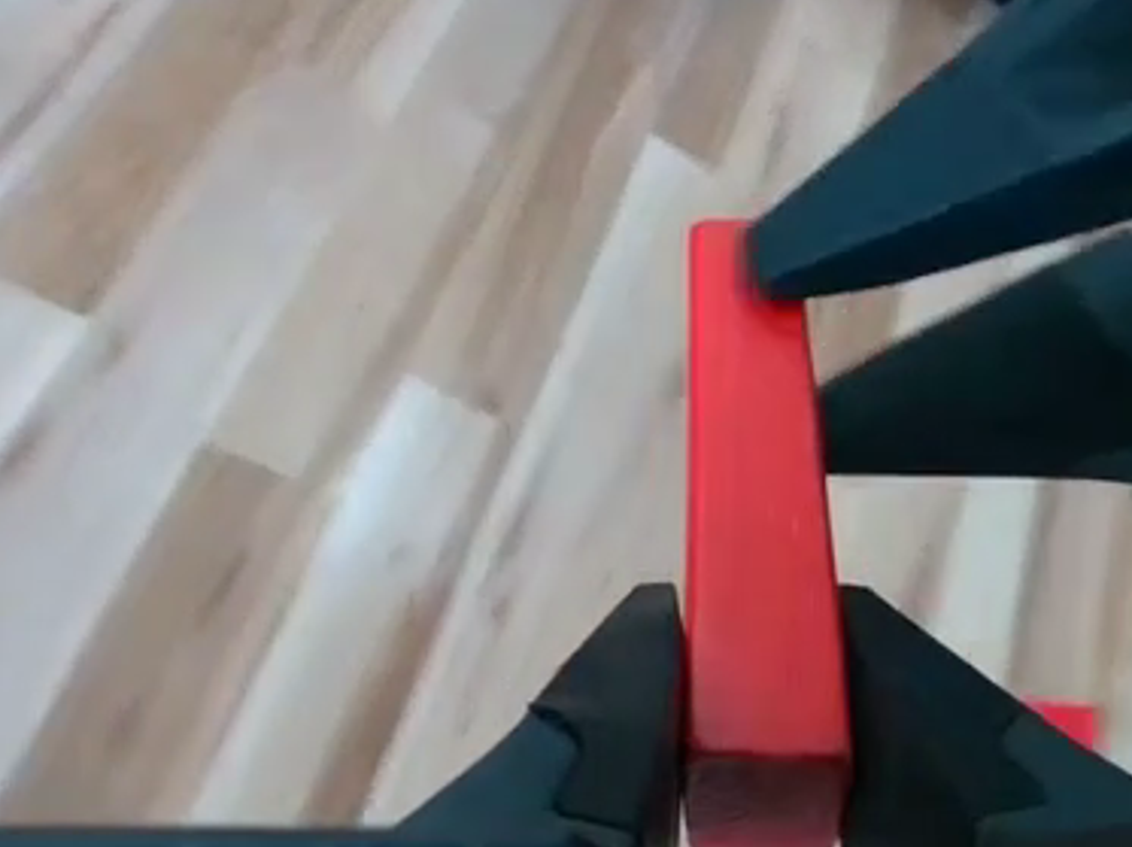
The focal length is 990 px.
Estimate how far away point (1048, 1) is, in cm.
12.5
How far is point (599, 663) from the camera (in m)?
0.084
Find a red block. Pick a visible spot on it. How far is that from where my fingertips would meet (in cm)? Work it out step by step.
Where the fingertips would meet: at (753, 639), depth ≈ 11.0 cm
Red block: at (766, 778), depth ≈ 8.5 cm
Forward = object depth - fingertip depth = 8.5 - 11.0 = -2.5 cm
Right of the fingertips ≈ -0.1 cm
Down from the fingertips ≈ 0.8 cm
Total distance = √(forward² + right² + down²) = √((-2.5)² + (-0.1)² + 0.8²) = 2.6 cm
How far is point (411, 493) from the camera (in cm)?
31.9
